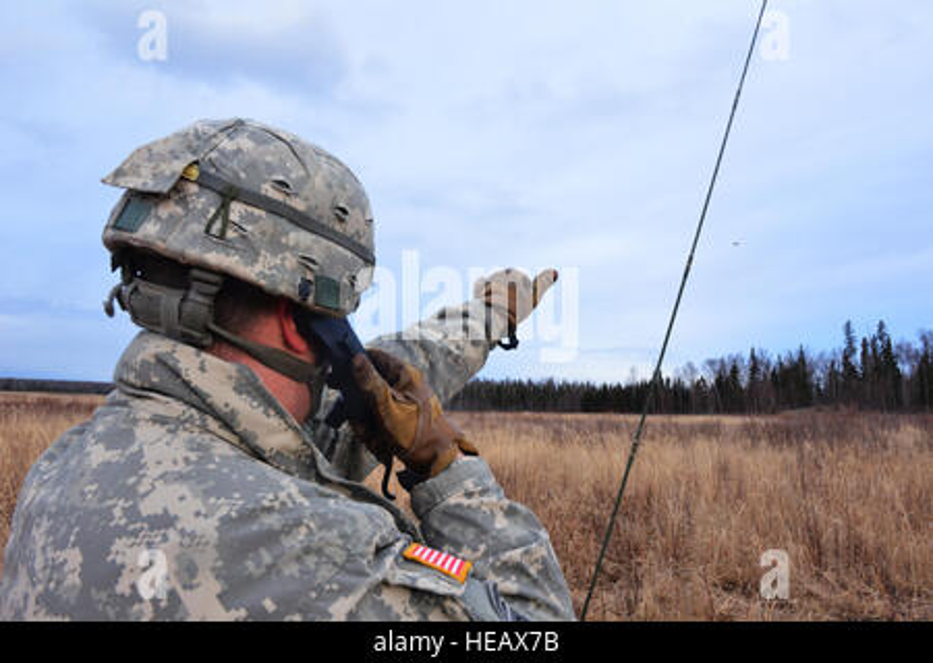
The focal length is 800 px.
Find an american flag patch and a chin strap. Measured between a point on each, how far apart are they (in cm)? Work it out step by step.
American flag patch: pixel (438, 560), depth ~ 73.2 cm
Chin strap: pixel (200, 322), depth ~ 79.3 cm
Difference across the image ~ 32.3 cm
Depth difference = 79.3 - 73.2 = 6.1 cm
Total distance = sqrt(difference across the image**2 + depth difference**2) = sqrt(32.3**2 + 6.1**2) = 32.9 cm
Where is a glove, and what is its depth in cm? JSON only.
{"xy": [405, 415], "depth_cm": 88.3}
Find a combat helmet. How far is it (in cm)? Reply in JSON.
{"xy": [239, 228], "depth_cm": 81.8}
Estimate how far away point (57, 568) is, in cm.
68.2
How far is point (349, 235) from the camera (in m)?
0.919
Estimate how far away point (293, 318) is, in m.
0.872
